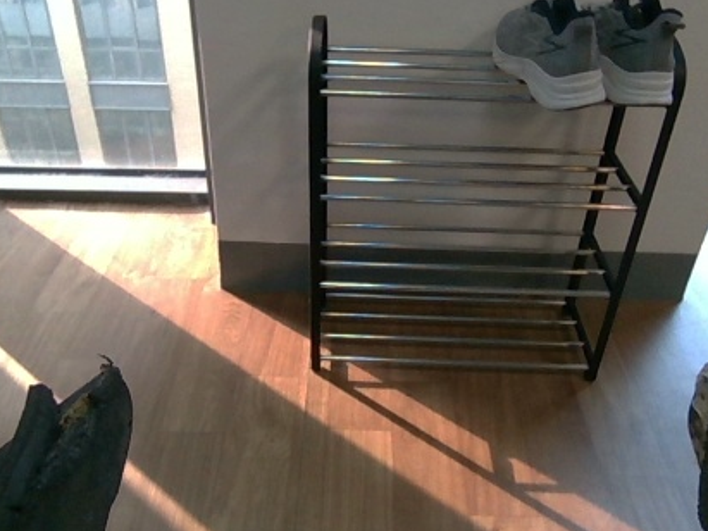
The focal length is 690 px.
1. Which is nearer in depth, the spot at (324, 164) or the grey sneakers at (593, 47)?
the grey sneakers at (593, 47)
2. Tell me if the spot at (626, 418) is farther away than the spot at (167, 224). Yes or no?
no
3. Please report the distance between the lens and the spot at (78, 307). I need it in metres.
1.25 meters
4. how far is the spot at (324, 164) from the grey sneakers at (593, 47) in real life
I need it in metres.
0.39 meters
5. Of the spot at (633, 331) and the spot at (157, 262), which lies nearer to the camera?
the spot at (633, 331)
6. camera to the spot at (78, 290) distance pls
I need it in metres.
1.30 meters
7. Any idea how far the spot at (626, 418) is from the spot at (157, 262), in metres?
0.90 meters
